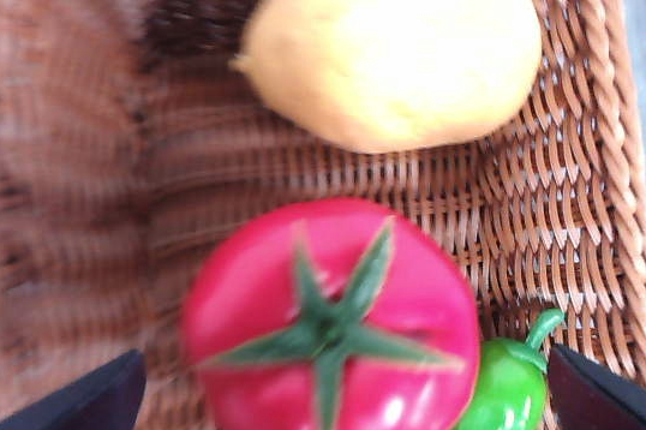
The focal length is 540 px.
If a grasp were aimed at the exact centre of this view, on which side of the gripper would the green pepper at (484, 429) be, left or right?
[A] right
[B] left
[A]
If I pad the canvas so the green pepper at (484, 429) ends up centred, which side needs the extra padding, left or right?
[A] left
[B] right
[B]
